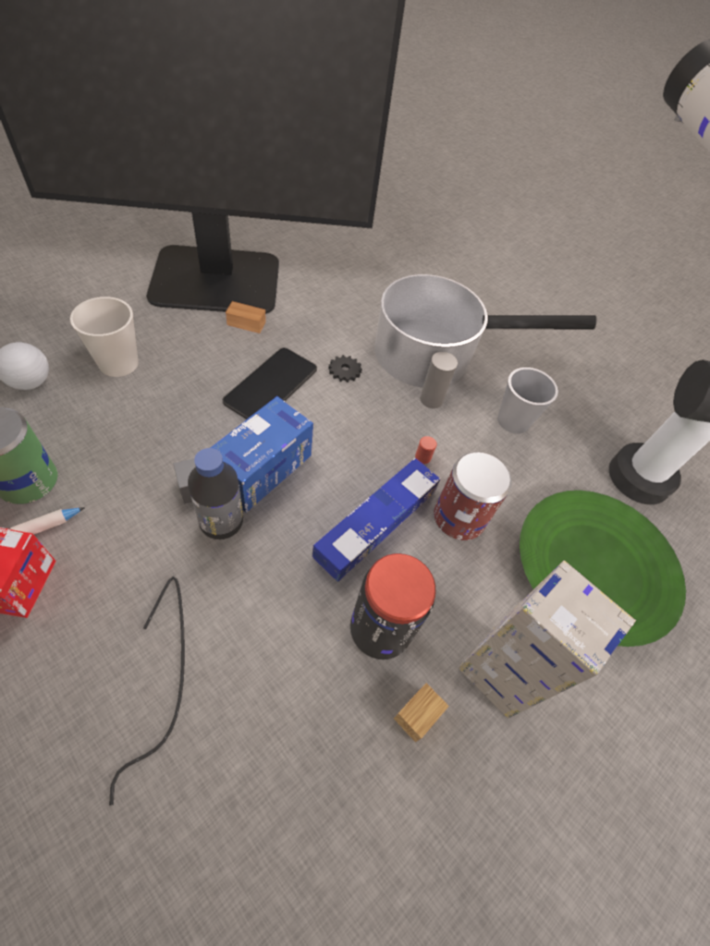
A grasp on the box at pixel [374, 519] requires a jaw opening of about 5.3 cm.
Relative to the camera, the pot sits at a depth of 95.0 cm.
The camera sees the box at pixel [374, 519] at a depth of 68.3 cm.
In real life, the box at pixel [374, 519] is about 20.2 cm long.
